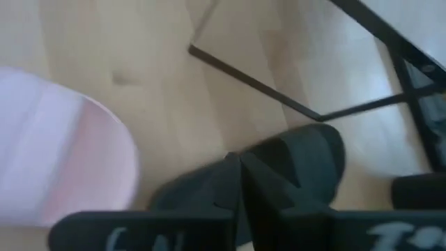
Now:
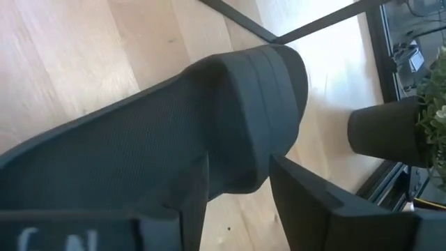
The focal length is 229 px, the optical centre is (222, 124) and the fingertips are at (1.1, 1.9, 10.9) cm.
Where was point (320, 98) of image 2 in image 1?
[361, 165]
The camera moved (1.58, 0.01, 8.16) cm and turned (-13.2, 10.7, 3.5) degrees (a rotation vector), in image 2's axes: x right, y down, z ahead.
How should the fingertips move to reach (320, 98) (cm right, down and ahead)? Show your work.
Same point in image 1: (361, 165)
Lens distortion: small, but the parallax is too slight for a reliable depth
Depth ≈ 28.0 cm
Right of the camera = (x - centre x) * depth / focal length = (320 - 222) * 28.0 / 229 = 12.0 cm
Down from the camera = (y - centre y) * depth / focal length = (98 - 124) * 28.0 / 229 = -3.2 cm
From the fingertips = (right, down, depth) - fingertips = (12.0, -3.2, 28.0) - (1.1, 1.9, 10.9) = (10.9, -5.1, 17.1) cm
Is that point where the fingertips would close? no
